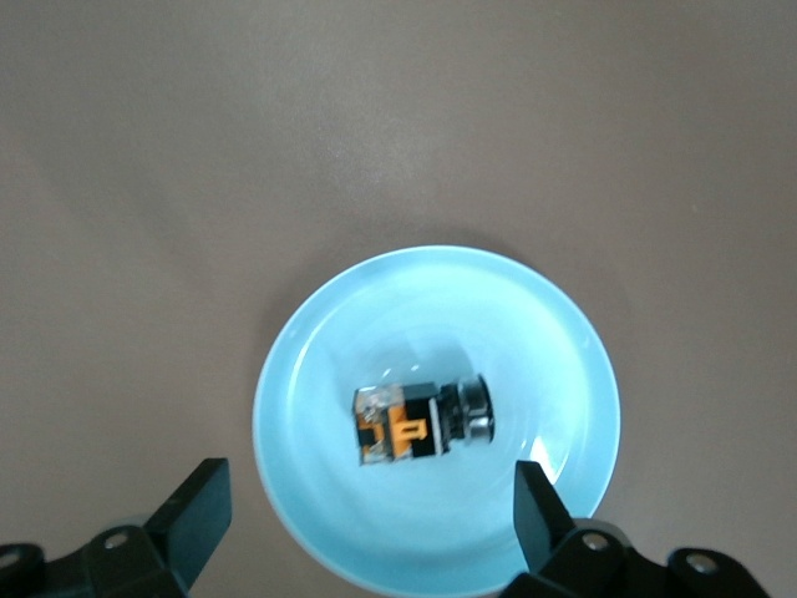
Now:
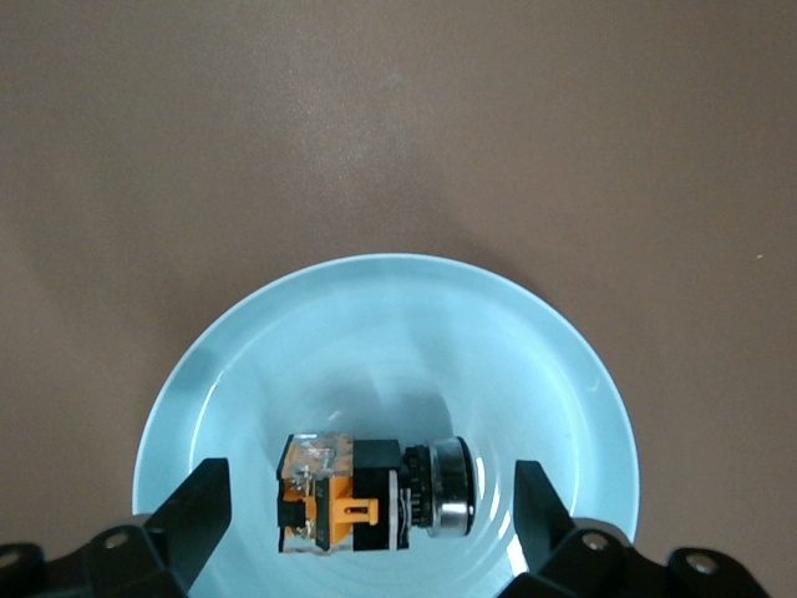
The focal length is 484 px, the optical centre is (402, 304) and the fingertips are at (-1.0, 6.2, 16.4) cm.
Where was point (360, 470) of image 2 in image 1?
[409, 401]
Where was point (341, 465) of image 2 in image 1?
[396, 399]
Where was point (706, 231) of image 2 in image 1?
[649, 196]
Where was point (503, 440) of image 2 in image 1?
[512, 373]
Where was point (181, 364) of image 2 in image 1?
[273, 350]
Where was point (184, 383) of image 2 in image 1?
[277, 363]
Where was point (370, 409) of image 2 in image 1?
[411, 362]
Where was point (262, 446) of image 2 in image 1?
[337, 400]
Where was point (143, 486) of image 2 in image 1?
[260, 439]
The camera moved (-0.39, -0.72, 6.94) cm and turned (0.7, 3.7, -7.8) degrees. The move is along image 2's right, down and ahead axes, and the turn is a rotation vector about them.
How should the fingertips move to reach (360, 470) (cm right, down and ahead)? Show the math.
Same point in image 1: (409, 401)
Lens distortion: small
Corrected for the turn = (409, 401) rotated by (-0.7, -3.7, 7.8) degrees = (364, 405)
Disparity in y = 405 - 470 = -65 px
Pixels from centre = 405 - 304 = 101 px
Depth = (focal length * move down - pixels from centre * move ahead) / disparity = (484 * (-0.72) - 101 * 6.94) / (-65) = (-348.48 - 700.94) / (-65) = -1049.42 / (-65) = 16.1 cm
Right of the camera = (x - centre x) * depth / focal length = (360 - 402) * 16.1 / 484 = -1.4 cm
Down from the camera = (y - centre y) * depth / focal length = (470 - 304) * 16.1 / 484 = 5.5 cm
From the fingertips = (right, down, depth) - fingertips = (-1.4, 5.5, 16.1) - (-1.0, 6.2, 16.4) = (-0.4, -0.7, -0.3) cm
Between the fingers? yes
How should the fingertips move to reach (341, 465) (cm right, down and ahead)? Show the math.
Same point in image 1: (396, 399)
Lens distortion: small
Corrected for the turn = (396, 399) rotated by (-0.7, -3.7, 7.8) degrees = (351, 402)
Disparity in y = 402 - 465 = -63 px
Pixels from centre = 402 - 304 = 98 px
Depth = (focal length * move down - pixels from centre * move ahead) / disparity = (484 * (-0.72) - 98 * 6.94) / (-63) = (-348.48 - 680.12) / (-63) = -1028.6 / (-63) = 16.3 cm
Right of the camera = (x - centre x) * depth / focal length = (341 - 402) * 16.3 / 484 = -2.1 cm
Down from the camera = (y - centre y) * depth / focal length = (465 - 304) * 16.3 / 484 = 5.4 cm
From the fingertips = (right, down, depth) - fingertips = (-2.1, 5.4, 16.3) - (-1.0, 6.2, 16.4) = (-1.1, -0.8, -0.1) cm
Between the fingers? yes
